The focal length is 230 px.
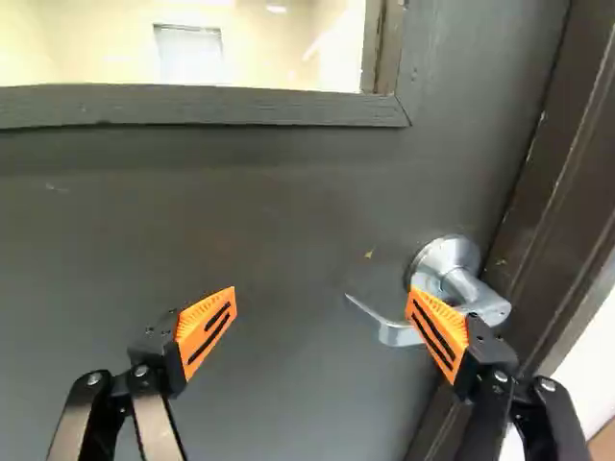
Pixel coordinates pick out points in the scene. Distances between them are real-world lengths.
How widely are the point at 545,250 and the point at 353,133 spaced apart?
0.215 meters

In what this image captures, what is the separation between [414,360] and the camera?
0.325 meters

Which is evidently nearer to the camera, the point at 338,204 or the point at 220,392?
the point at 338,204

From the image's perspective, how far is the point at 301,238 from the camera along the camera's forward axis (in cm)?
20.0

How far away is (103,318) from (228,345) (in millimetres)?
105

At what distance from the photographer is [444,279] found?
23.8cm

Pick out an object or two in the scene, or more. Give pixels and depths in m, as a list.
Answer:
- lever handle (395, 332): 0.181 m

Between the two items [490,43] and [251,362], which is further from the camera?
[251,362]

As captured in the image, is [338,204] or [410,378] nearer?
[338,204]

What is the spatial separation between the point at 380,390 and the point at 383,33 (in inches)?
16.16

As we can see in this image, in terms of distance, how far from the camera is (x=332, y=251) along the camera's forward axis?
8.42 inches

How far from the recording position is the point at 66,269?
162mm

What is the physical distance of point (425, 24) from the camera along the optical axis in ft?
0.504

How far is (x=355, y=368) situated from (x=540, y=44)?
1.228 feet

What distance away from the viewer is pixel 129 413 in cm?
10.4

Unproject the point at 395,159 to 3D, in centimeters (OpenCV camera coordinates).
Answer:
(6.7, -6.7, 19.2)

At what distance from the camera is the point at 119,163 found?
5.75 inches

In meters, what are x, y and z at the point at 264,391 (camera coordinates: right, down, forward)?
(-0.061, 0.180, 0.271)
